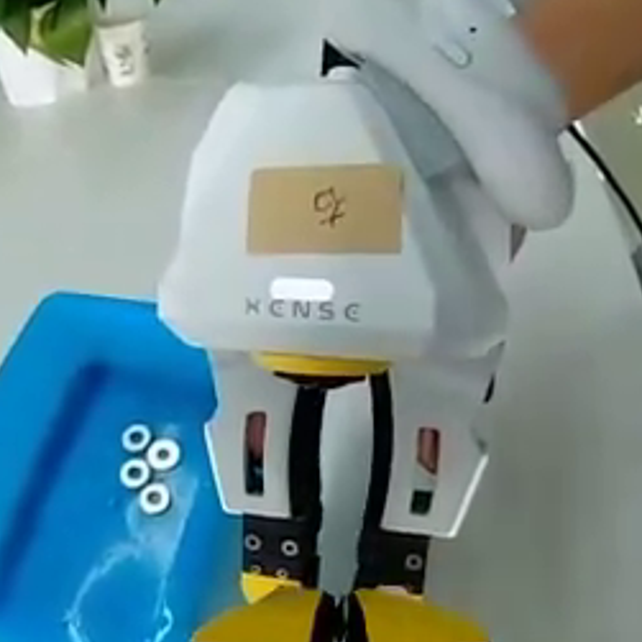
**With the tan square sticker as the goal, is the required motion of the white pot at (31, 78) to the left or to the right in the image?
[a] left [b] right**
b

**If the tan square sticker stays put, which way does the blue container at (31, 551) go to reach it, right or left?
[a] left [b] right**
b

**is the white pot at (31, 78) down or up from the blue container at (31, 551) in the frame
[a] down [b] up**
b

**The tan square sticker is where the white pot at (31, 78) needs to go. Does it have to move closer to the camera or farther from the camera?
[a] farther [b] closer**
b

**Measured from the camera, is the tan square sticker farther or closer than the blue container at (31, 551)?
[a] closer [b] farther**
a

**Up or down in the image: which way must the tan square sticker move to reach the white pot at (31, 78)?
[a] up [b] down**
a

